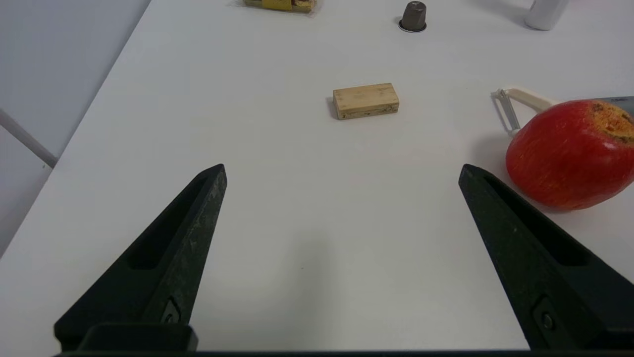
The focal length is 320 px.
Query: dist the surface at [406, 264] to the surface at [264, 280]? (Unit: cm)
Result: 10.2 cm.
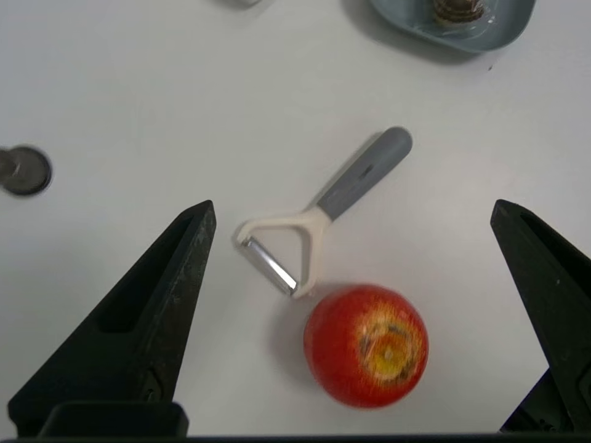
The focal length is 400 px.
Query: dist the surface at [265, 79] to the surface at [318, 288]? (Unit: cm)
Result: 16.2 cm.
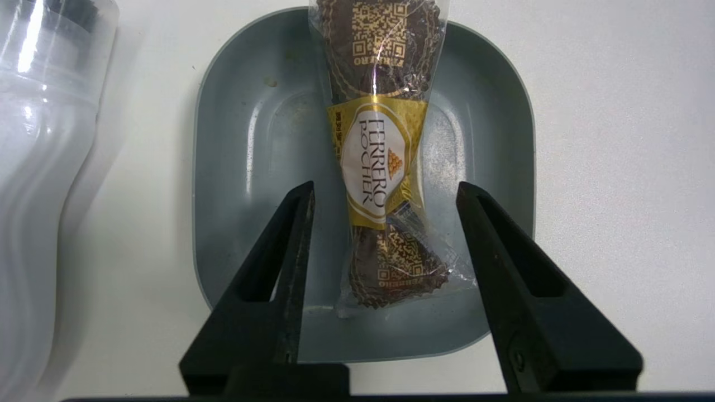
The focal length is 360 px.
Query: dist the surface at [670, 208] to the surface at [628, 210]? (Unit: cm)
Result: 2.5 cm.
